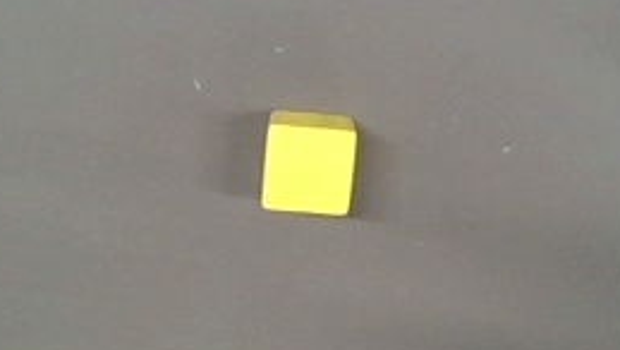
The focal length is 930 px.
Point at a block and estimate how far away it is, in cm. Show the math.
Position in the image: (310, 166)
Edges: (265, 160), (355, 168)
Span in the image = √((355 - 265)² + (168 - 160)²) = 90 px
Real span ≈ 5.1 cm
Depth = focal length · real span / span in the image = 930 · 5.1 / 90 = 52.7 cm
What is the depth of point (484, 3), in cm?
55.0
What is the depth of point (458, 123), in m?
0.565
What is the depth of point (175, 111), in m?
0.566
